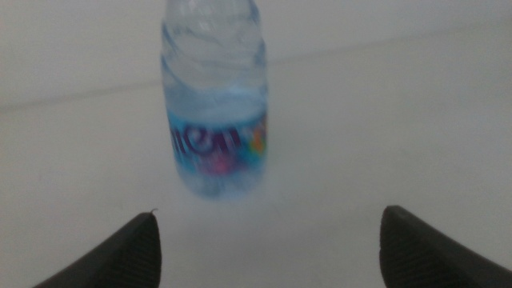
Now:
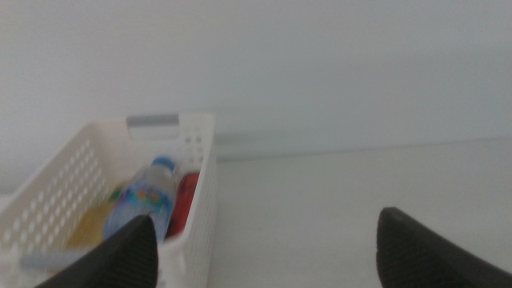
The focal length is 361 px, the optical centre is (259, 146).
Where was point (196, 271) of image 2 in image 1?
out of view
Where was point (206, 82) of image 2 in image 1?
out of view
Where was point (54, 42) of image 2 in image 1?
out of view
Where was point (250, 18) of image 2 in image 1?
out of view
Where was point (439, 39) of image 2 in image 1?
out of view
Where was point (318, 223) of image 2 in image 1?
[76, 240]
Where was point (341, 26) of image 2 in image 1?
out of view
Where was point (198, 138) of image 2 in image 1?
out of view
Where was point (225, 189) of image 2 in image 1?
out of view
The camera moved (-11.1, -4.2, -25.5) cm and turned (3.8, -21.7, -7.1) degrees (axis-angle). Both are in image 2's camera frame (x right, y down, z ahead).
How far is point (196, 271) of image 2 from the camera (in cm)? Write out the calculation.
In image 1: out of view, so can't triangulate
Depth by eye ~ 34.6 cm
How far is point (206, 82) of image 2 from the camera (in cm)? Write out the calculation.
In image 1: out of view, so can't triangulate
Depth by eye ~ 59.9 cm
